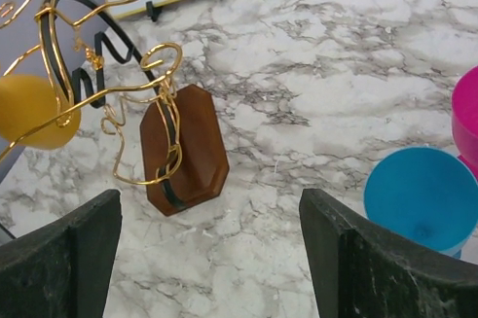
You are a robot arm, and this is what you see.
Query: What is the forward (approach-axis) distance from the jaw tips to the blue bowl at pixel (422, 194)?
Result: Roughly 9.0 cm.
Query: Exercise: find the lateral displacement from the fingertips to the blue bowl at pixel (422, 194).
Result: Right 17.2 cm.
